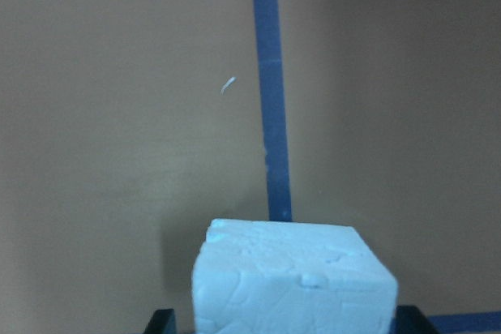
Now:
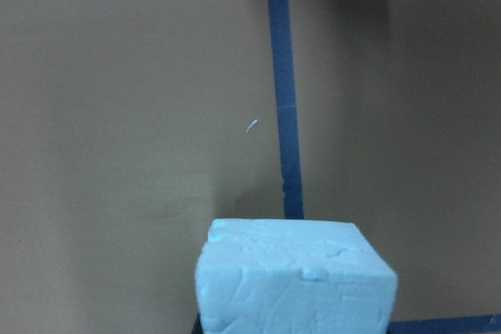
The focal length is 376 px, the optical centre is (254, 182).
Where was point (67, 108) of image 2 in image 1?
[5, 62]
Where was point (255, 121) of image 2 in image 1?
[233, 78]
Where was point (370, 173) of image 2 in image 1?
[370, 144]
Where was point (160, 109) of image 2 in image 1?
[118, 64]
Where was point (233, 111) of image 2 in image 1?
[205, 67]
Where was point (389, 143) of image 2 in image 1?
[394, 109]
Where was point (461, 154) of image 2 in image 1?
[479, 122]
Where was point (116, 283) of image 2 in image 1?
[69, 272]
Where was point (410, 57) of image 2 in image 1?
[421, 3]
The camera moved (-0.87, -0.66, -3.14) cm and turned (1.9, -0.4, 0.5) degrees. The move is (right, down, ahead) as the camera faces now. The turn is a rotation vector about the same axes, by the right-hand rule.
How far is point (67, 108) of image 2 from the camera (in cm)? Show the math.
Same point in image 1: (5, 62)
Lens distortion: small
Without the rotation = (5, 62) rotated by (-1.9, 0.4, -0.5) degrees = (10, 78)
Disparity in x = 10 − 67 = -57 px
Pixels from centre = 10 − 254 = -244 px
Depth = (focal length × move right − pixels from centre × move ahead) / disparity = (376 × (-0.87) − (-244) × (-3.14)) / (-57) = (-327.12 − 766.16) / (-57) = -1093.28 / (-57) = 19.2 cm
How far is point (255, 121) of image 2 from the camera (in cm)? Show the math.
Same point in image 1: (233, 78)
Lens distortion: small
Without the rotation = (233, 78) rotated by (-1.9, 0.4, -0.5) degrees = (235, 92)
Disparity in y = 92 − 121 = -29 px
Pixels from centre = 92 − 182 = -90 px
Depth = (focal length × move down − pixels from centre × move ahead) / disparity = (376 × (-0.66) − (-90) × (-3.14)) / (-29) = (-248.16 − 282.6) / (-29) = -530.76 / (-29) = 18.3 cm
